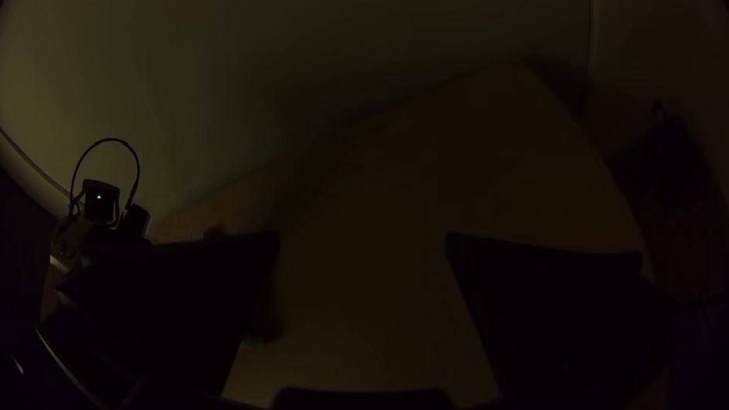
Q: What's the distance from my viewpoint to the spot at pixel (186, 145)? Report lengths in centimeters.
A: Approximately 52.1 cm
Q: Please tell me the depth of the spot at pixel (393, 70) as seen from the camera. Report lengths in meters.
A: Approximately 0.431 m
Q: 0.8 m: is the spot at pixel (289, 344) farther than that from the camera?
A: No
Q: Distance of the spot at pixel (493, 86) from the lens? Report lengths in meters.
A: Approximately 0.381 m
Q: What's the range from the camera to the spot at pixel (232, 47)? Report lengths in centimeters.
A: Approximately 35.2 cm
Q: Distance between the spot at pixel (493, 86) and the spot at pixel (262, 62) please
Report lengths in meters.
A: Approximately 0.406 m
